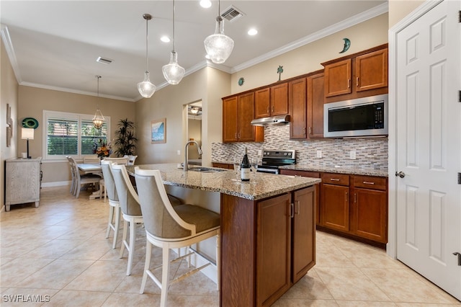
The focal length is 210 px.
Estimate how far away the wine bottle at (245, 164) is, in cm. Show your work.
Endpoints: (245, 146), (245, 181)
Real size ≈ 27.5 cm
Size in the image = 181 − 146 = 35 px
Depth = focal length × real size ÷ size in the image = 210 × 27.5 ÷ 35 = 165.0 cm
